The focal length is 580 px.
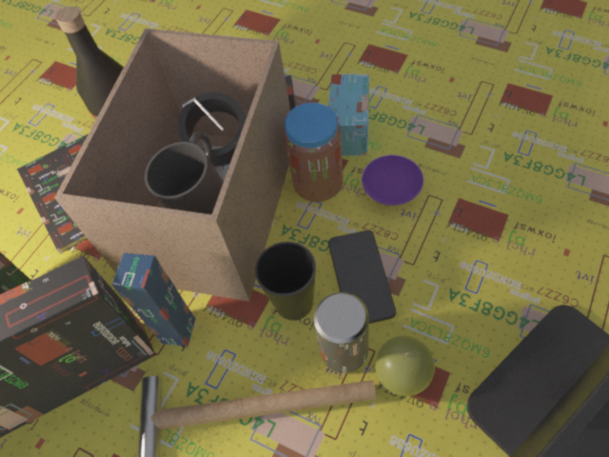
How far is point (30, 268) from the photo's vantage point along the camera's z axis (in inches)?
36.02

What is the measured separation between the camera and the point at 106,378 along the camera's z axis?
79.9 centimetres

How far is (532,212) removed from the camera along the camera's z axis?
882mm

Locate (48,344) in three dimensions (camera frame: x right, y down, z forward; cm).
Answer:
(-28.9, 13.1, 67.3)

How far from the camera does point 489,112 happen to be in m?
0.995

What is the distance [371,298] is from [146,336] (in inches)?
12.58

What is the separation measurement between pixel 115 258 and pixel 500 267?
0.552m

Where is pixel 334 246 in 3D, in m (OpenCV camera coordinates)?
(0.046, 0.027, 0.875)

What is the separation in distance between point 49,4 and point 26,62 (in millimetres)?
175

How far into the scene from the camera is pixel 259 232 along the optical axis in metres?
0.849

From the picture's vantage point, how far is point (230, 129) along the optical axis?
994 millimetres

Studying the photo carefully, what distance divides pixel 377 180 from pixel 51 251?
1.720ft

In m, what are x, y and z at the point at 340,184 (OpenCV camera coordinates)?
(0.057, -0.070, 0.918)

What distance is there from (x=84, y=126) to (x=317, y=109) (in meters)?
0.472

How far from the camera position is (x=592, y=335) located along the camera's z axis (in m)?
0.762

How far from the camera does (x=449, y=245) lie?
0.866m

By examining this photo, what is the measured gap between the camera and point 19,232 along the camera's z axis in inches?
37.48

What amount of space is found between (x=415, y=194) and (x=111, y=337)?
48.2 centimetres
